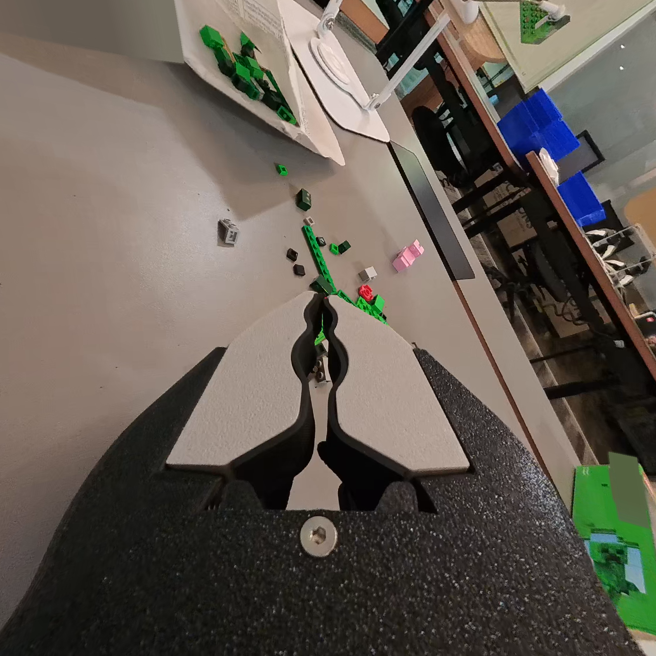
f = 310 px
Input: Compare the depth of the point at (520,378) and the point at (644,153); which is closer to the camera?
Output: point at (520,378)
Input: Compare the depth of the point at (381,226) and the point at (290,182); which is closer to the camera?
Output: point at (290,182)
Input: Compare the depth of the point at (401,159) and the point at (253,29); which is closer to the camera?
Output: point at (253,29)
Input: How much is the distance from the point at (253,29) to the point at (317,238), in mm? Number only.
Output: 175
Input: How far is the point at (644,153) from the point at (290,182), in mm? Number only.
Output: 3912
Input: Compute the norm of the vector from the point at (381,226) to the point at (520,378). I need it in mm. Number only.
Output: 333
